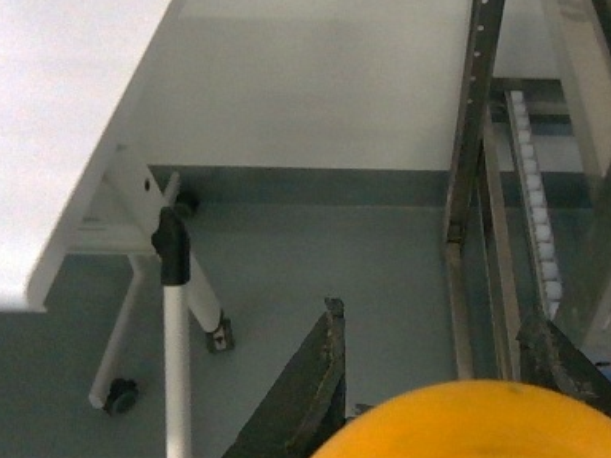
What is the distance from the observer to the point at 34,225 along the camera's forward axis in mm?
487

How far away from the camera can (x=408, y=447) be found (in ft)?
0.223

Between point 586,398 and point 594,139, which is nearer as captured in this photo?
point 586,398

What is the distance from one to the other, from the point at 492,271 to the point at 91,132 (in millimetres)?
651

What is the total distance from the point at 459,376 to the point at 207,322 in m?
0.449

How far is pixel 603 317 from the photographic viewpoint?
414 millimetres

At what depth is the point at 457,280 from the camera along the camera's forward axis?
1.214 meters

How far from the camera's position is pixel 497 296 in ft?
3.079

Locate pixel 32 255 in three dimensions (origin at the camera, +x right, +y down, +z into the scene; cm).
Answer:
(-18.8, 1.8, 46.7)

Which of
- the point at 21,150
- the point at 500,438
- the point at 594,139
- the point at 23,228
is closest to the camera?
the point at 500,438

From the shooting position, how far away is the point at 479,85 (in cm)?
99.2

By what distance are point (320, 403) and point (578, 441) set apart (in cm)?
2.9

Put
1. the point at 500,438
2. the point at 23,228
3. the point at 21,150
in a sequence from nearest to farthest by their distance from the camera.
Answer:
1. the point at 500,438
2. the point at 23,228
3. the point at 21,150

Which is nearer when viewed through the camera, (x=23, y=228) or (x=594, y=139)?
(x=594, y=139)

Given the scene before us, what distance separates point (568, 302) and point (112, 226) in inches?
26.48

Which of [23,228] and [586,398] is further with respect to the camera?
[23,228]

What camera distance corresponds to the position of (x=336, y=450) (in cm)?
6.9

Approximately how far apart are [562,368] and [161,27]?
0.677 m

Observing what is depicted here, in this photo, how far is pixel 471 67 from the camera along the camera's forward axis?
0.968 metres

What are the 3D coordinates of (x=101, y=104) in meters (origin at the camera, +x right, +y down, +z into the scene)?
(-0.182, -0.113, 0.587)

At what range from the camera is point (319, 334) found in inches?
3.48

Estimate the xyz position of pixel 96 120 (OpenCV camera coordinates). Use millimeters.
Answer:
(-181, -96, 572)

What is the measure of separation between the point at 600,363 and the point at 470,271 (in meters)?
0.839
